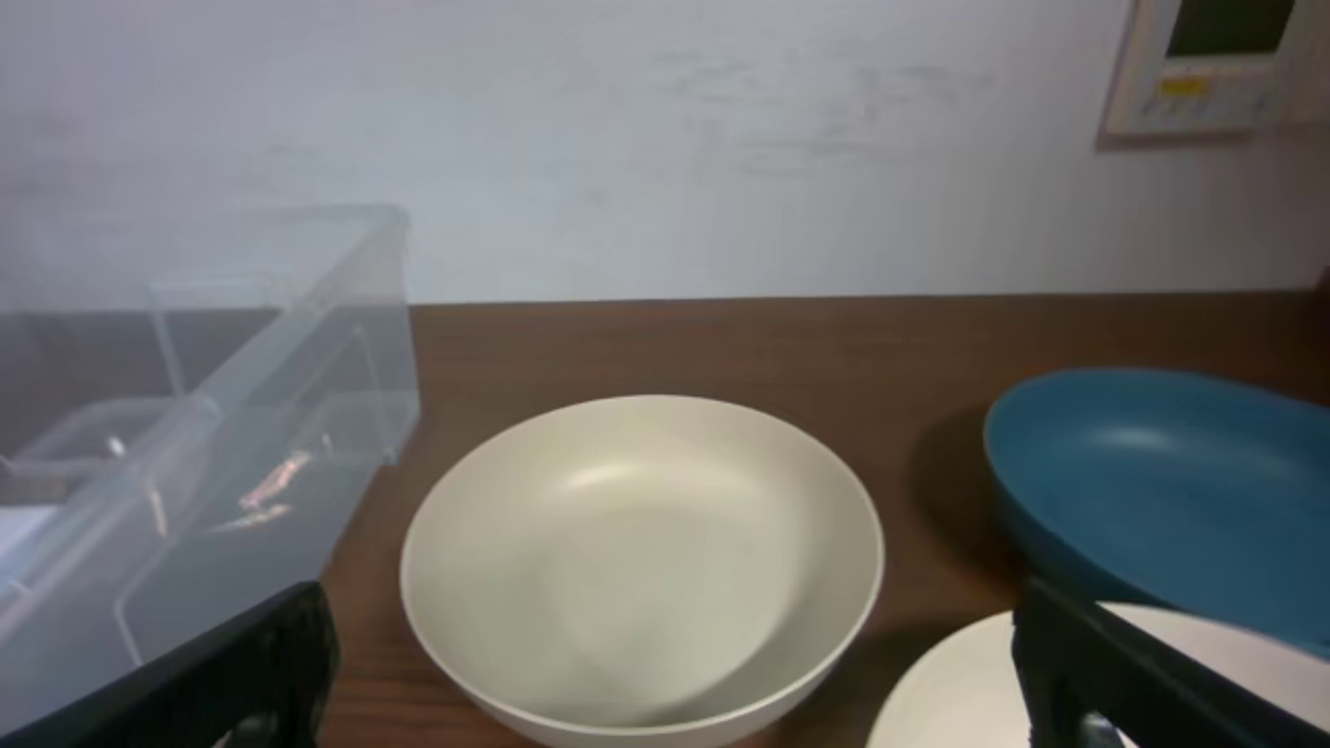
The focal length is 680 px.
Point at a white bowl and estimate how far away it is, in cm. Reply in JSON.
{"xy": [645, 553], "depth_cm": 34.3}
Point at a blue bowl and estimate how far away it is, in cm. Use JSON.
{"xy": [1160, 466], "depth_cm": 38.4}
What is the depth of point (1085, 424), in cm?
39.6
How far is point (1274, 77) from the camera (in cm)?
50.7
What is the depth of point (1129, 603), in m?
0.254
